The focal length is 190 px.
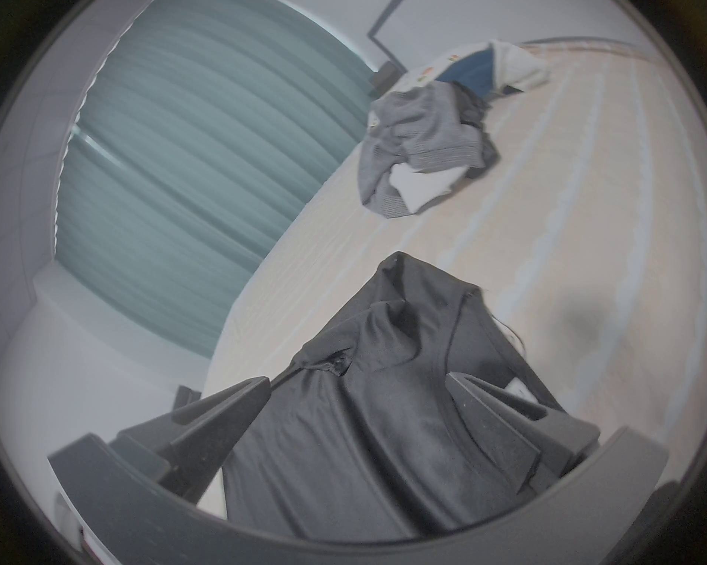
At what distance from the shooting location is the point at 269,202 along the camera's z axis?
1.302 metres

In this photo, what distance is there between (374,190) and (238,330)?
0.775 metres

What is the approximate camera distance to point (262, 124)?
989mm

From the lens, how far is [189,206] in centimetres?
112.8

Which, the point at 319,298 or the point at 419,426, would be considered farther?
the point at 319,298

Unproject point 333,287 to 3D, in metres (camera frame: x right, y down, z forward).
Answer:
(-0.034, 0.008, 0.323)

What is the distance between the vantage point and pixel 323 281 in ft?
1.187

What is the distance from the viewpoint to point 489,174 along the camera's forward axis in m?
0.190

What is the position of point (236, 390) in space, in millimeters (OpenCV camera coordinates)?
(-50, 46, 67)

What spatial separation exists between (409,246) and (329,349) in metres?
0.157

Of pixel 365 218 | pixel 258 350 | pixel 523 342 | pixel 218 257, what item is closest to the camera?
pixel 523 342

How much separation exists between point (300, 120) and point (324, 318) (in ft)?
4.625

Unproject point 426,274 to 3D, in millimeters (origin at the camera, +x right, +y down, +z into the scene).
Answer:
(72, -8, 182)

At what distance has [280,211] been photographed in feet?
4.455

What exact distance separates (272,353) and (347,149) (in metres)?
1.408

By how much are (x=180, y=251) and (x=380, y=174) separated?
1.801m

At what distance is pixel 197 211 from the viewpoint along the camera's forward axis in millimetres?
1168

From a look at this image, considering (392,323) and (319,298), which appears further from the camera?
(319,298)

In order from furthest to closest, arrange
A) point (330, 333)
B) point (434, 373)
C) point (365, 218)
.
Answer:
point (365, 218), point (330, 333), point (434, 373)

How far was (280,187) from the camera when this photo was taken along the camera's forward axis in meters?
1.262

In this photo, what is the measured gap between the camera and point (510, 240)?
14.1cm

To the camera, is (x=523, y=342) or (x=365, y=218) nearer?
(x=523, y=342)

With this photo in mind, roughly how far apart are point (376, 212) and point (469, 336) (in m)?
0.267
